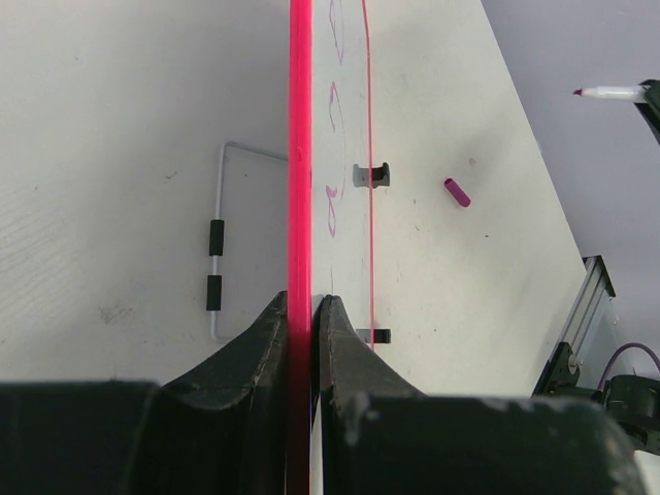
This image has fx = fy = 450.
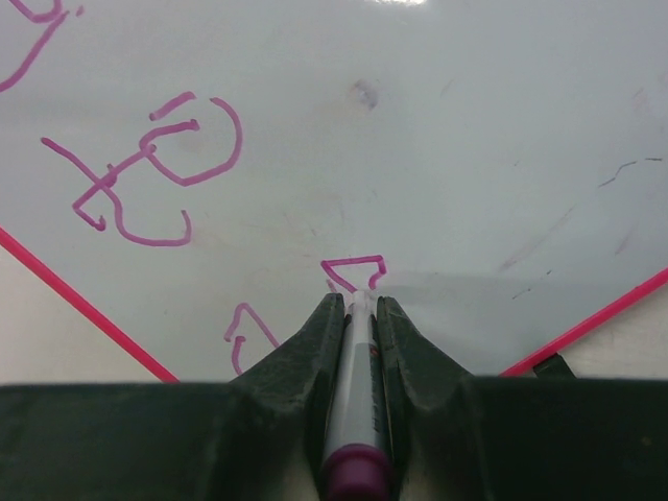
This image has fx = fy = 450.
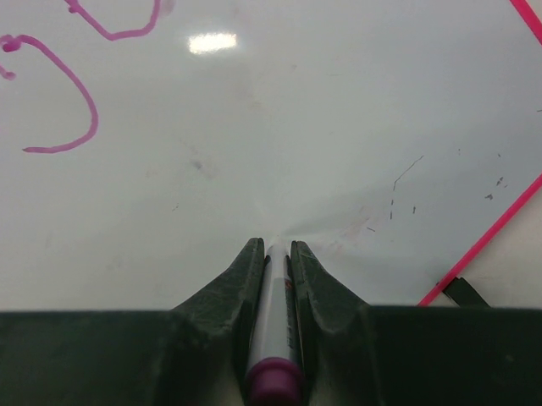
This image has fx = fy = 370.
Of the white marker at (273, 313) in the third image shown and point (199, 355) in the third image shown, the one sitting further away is the white marker at (273, 313) in the third image shown.
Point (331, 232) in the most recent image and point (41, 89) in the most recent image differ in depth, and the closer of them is point (41, 89) in the most recent image.
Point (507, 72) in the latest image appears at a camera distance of 18 centimetres.
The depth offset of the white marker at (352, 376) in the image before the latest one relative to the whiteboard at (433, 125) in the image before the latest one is -6 centimetres.
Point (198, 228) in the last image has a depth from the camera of 18 centimetres.
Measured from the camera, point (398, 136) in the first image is 48 centimetres away.
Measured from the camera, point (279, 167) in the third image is 18 centimetres away.
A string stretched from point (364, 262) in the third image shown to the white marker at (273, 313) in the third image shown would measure 12 centimetres.
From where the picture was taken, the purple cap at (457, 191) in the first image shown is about 53 centimetres away.
